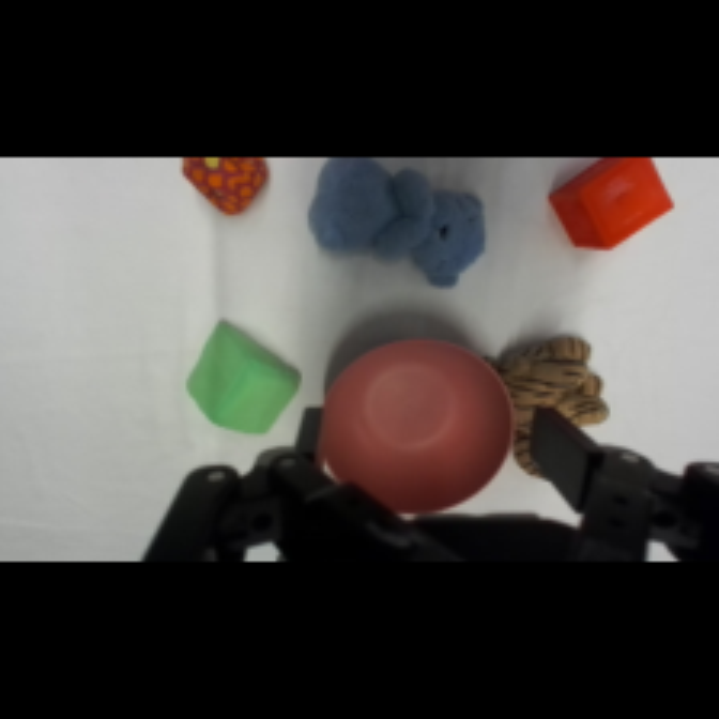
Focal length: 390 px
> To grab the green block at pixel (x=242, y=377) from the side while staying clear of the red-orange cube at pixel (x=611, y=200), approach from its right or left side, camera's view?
left
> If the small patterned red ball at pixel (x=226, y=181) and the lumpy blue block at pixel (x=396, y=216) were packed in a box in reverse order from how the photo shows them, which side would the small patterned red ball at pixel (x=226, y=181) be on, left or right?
right
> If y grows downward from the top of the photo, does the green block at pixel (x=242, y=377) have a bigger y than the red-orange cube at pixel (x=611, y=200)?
yes
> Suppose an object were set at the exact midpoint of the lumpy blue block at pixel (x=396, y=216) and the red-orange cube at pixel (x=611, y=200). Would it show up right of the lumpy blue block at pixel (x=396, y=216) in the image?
yes
